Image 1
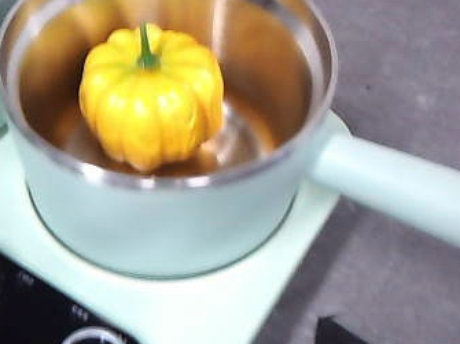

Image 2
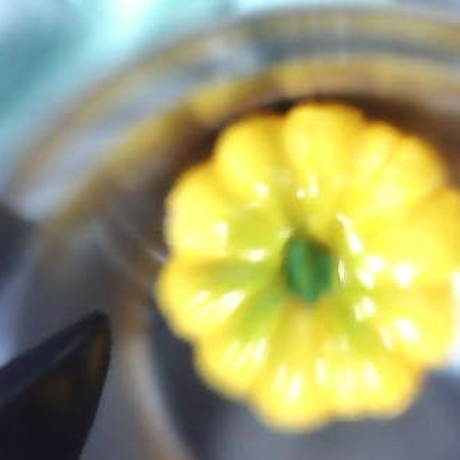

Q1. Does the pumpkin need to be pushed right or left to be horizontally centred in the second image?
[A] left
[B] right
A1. A

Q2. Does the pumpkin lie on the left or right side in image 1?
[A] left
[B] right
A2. A

